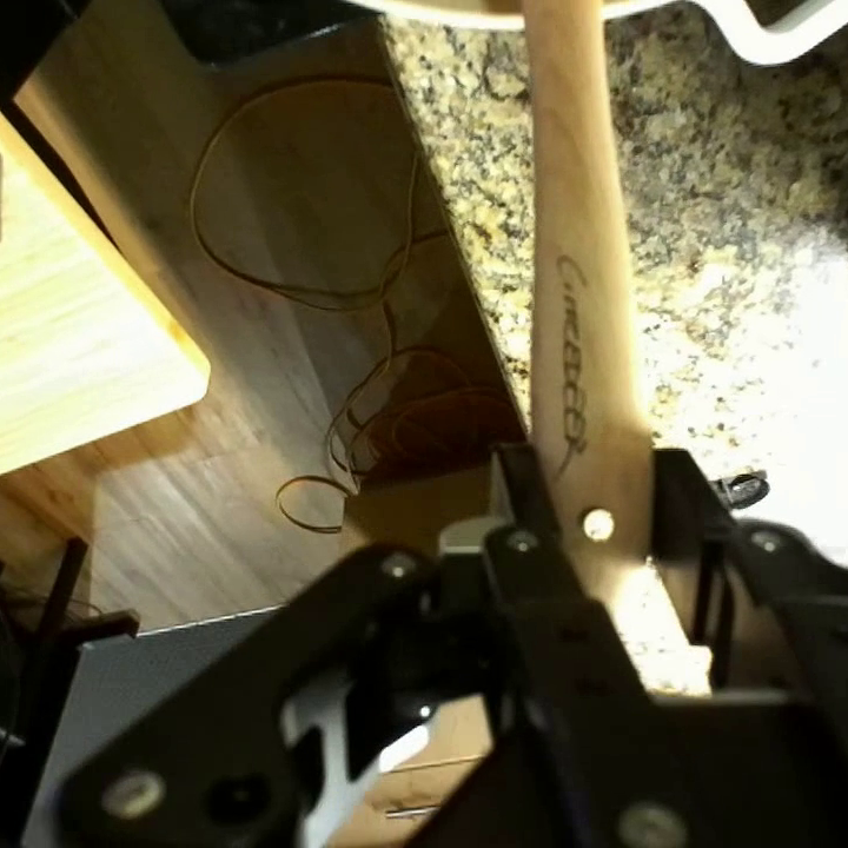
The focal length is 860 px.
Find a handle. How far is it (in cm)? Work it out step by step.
Pixel: (577, 237)
Endpoints: (533, 304), (629, 294)
Size in pixels = √((629 - 533)² + (304 - 294)²) = 97 px
True size ≈ 1.8 cm
Depth = focal length · true size / size in pixels = 860 · 1.8 / 97 = 16.0 cm
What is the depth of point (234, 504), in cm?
200.4
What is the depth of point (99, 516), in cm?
203.4
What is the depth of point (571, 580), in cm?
11.8
